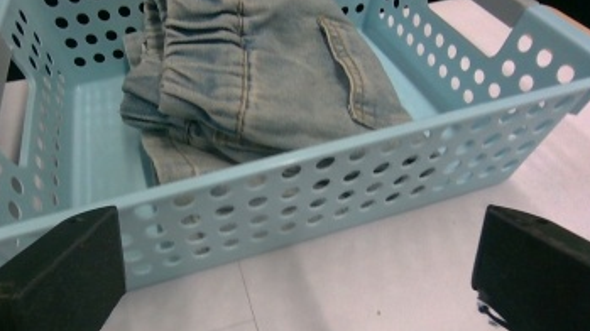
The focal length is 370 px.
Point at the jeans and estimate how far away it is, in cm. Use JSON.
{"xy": [269, 71], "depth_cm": 20.0}
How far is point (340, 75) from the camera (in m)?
0.229
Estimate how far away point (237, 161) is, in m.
0.205
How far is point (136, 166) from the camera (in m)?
0.244
